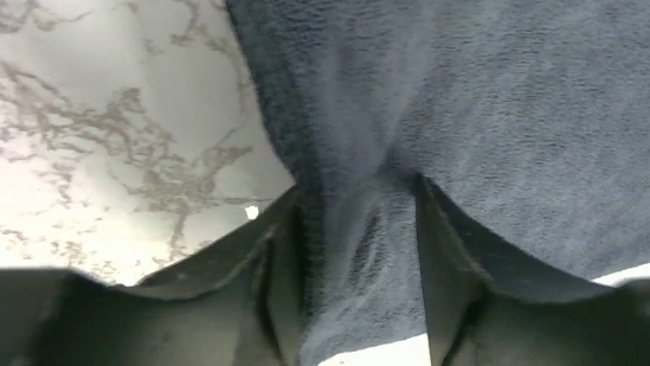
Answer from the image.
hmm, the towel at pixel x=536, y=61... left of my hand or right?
right
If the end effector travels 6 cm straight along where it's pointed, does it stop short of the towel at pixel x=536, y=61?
No.
